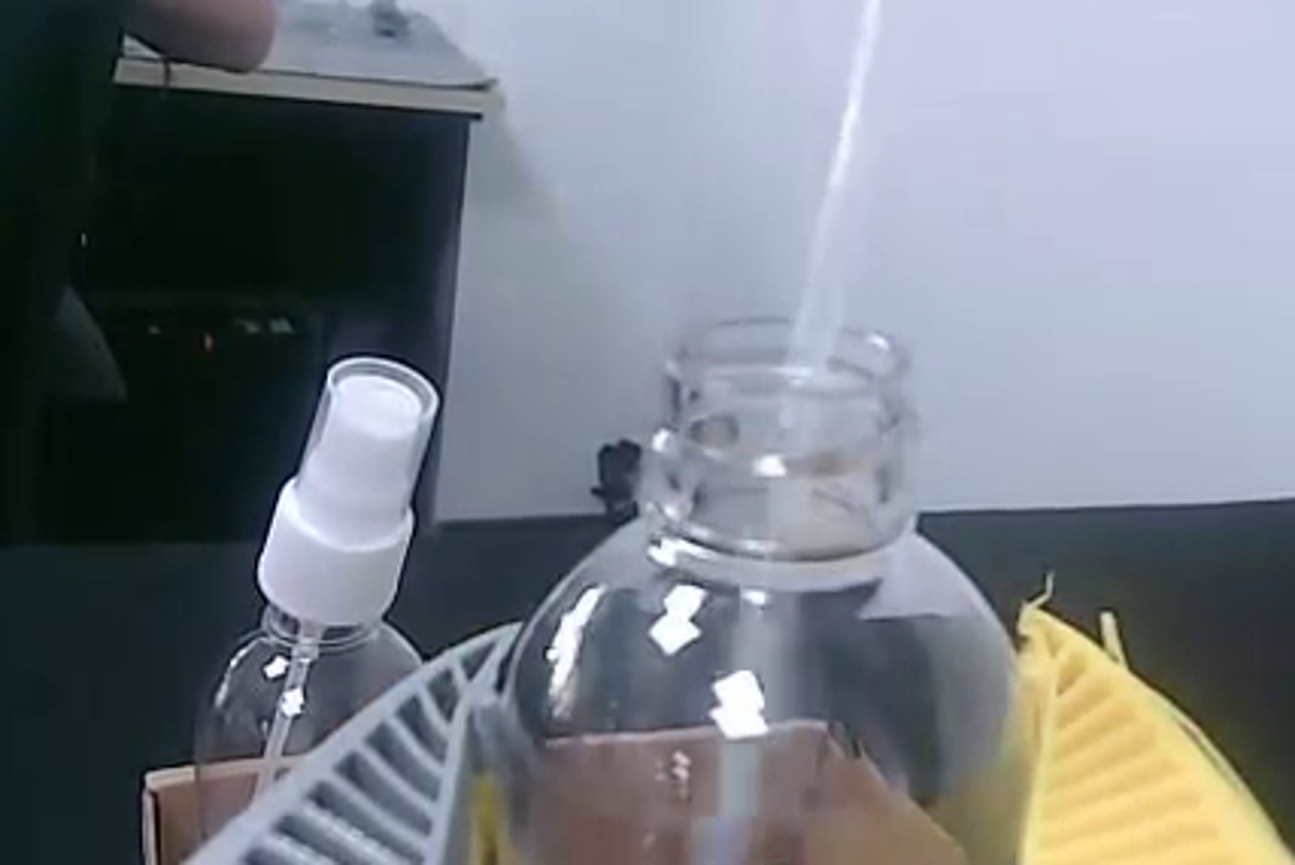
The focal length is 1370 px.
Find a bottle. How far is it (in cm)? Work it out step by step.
Position in the image: (753, 732)
Endpoints: (480, 739), (1029, 739)
Apparent size = 1029 − 480 = 549 px
Actual size ≈ 4.4 cm
Distance from the camera = focal length × actual size / apparent size = 1370 × 4.4 / 549 = 11.0 cm
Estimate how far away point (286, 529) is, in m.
0.226
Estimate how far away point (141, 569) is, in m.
0.450
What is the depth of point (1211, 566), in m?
0.578
